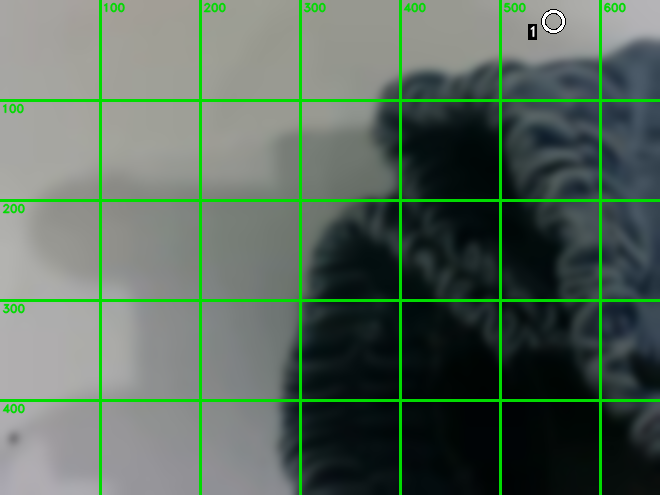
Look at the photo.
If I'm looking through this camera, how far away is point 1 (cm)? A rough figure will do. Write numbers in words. twenty-three centimetres
